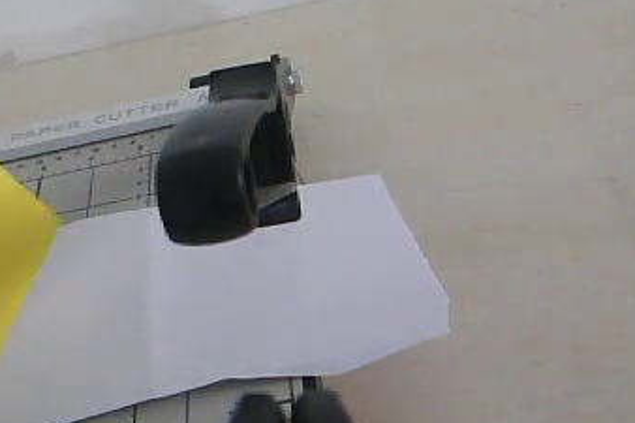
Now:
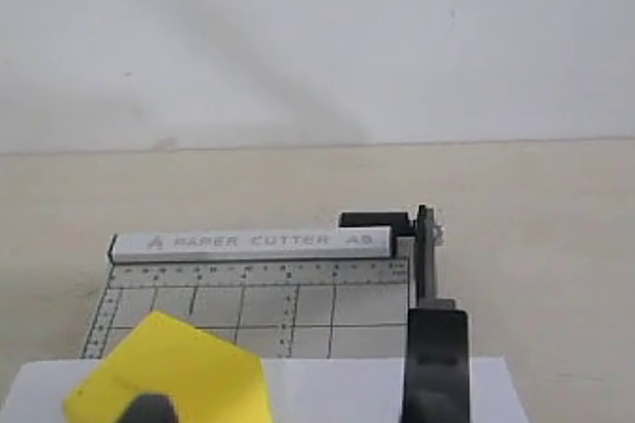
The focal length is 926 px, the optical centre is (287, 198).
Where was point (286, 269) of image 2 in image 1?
[137, 143]
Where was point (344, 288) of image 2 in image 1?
hidden
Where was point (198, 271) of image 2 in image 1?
[41, 163]
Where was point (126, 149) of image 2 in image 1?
out of view
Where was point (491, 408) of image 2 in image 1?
[364, 227]
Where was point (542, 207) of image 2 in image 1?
[406, 44]
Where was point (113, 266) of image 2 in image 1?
out of view
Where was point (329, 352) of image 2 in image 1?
hidden
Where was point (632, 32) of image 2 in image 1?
out of view
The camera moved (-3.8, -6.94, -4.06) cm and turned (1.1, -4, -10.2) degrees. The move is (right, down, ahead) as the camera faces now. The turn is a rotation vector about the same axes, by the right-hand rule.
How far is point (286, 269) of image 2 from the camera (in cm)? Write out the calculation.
Same point in image 1: (137, 143)
Lens distortion: small
With the camera's turn undone = (137, 143) rotated by (-1.1, 4, 10.2) degrees = (213, 141)
Shift in y = 141 - 269 = -128 px
Pixels from centre = 141 - 198 = -57 px
Depth = (focal length * move down - pixels from centre * move ahead) / shift = (926 * (-6.94) - (-57) * (-4.06)) / (-128) = (-6426.44 - 231.42) / (-128) = -6657.86 / (-128) = 52.0 cm
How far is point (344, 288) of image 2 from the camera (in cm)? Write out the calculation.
Same point in image 1: hidden, so can't triangulate
Depth by eye ≈ 50.4 cm
